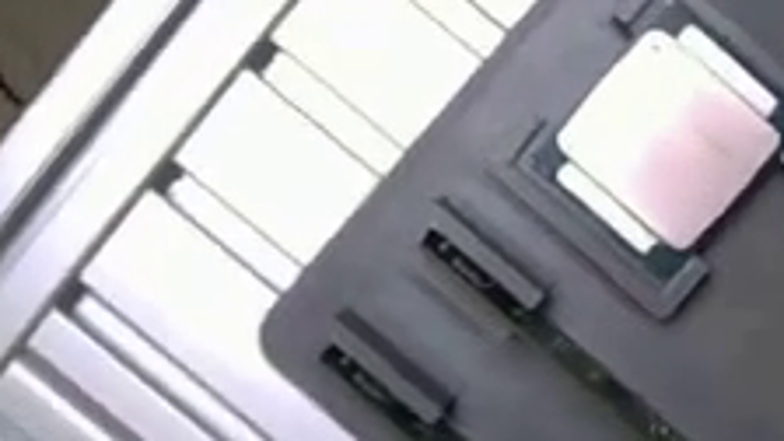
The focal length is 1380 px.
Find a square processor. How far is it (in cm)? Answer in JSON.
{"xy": [670, 141], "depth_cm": 32.5}
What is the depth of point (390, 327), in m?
0.344
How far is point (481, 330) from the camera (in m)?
0.342
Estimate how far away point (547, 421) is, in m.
0.343
